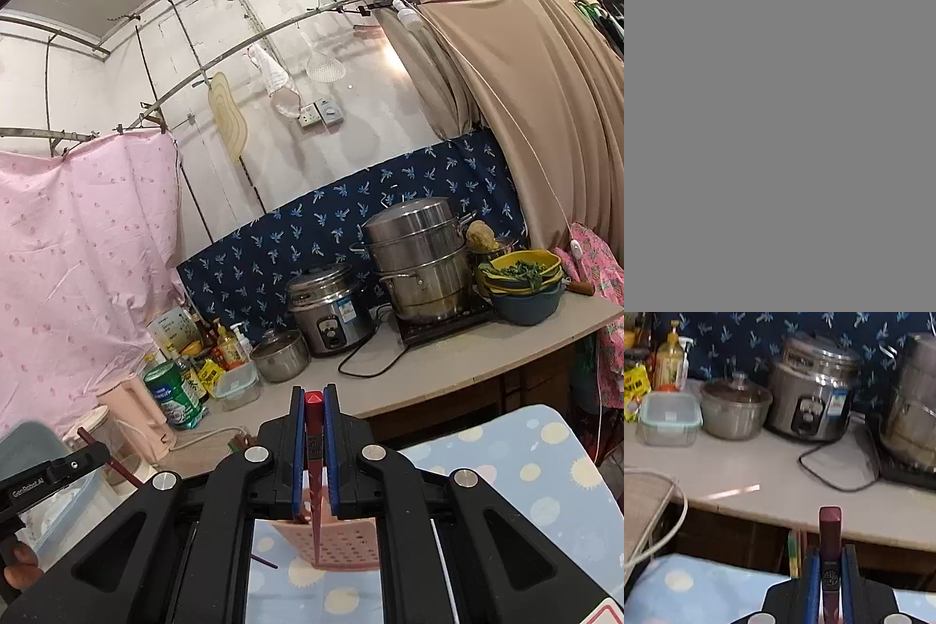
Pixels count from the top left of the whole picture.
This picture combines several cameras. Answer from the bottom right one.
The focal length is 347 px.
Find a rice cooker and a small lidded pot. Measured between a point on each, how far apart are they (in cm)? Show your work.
Rice cooker: pixel (815, 398), depth ≈ 85.6 cm
Small lidded pot: pixel (735, 406), depth ≈ 79.5 cm
Offset across the image ≈ 19.0 cm
Depth offset = 85.6 - 79.5 = 6.1 cm
Total distance = √(offset across the image² + depth offset²) = √(19.0² + 6.1²) = 20.0 cm
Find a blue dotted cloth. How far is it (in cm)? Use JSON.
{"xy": [693, 594], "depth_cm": 47.6}
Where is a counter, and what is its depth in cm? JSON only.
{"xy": [772, 488], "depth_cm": 72.0}
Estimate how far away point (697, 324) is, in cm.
103.9
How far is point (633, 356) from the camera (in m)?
0.776
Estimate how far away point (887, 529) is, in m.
0.708
